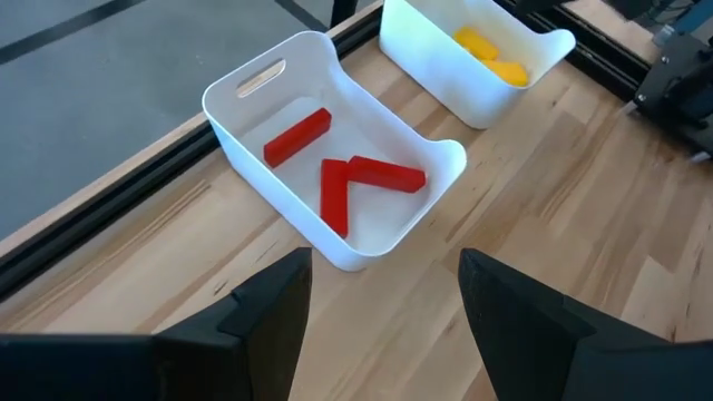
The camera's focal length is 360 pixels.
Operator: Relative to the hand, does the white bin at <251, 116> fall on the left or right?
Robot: left
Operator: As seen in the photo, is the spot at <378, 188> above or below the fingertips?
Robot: above
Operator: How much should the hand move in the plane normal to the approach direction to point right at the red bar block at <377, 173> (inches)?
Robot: right by 0.2, then down by 1.4
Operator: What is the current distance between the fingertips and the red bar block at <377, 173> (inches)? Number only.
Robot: 9.5
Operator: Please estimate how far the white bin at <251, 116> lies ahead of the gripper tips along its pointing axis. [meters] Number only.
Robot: 0.266
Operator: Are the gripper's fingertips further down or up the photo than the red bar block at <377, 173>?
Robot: down
